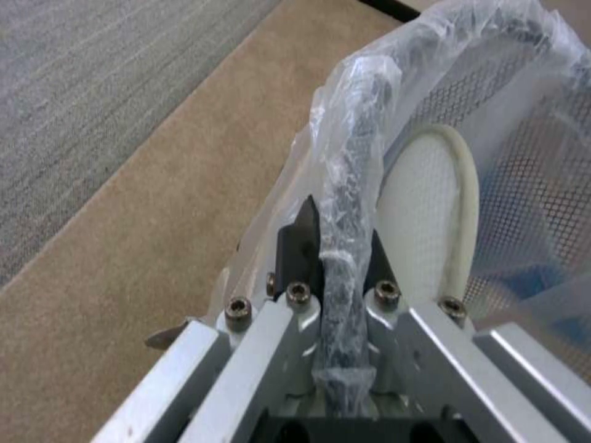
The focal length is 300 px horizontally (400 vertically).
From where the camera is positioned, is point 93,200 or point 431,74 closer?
point 431,74

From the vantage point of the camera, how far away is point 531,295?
19.1cm

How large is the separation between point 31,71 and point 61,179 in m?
0.27

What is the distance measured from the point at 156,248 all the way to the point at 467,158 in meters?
0.46

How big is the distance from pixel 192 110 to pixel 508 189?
623mm

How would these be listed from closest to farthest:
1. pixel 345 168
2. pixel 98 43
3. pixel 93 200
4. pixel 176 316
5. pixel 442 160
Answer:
pixel 345 168
pixel 442 160
pixel 176 316
pixel 93 200
pixel 98 43

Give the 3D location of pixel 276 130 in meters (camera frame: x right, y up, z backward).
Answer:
(-0.039, 0.161, -0.689)

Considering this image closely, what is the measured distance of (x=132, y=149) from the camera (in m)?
0.58

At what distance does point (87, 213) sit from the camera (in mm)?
491

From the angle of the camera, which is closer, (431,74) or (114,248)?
(431,74)

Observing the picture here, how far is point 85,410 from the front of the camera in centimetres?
36.4

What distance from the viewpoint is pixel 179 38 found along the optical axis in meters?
0.80

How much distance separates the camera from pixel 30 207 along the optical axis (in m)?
0.48

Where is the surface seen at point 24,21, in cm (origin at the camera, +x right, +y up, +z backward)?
(-64.8, 36.6, -71.6)

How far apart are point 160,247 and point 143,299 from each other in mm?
72

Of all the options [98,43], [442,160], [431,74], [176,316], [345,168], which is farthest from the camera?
[98,43]

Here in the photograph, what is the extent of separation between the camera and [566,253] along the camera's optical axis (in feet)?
0.56

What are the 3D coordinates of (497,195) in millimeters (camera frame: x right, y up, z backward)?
(128, 13, -187)

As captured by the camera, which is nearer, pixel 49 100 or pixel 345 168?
pixel 345 168

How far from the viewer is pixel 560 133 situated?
0.508 feet

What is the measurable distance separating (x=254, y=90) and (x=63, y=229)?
46.3 cm

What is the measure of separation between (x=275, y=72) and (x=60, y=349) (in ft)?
2.14

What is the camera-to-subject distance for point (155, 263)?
0.47m
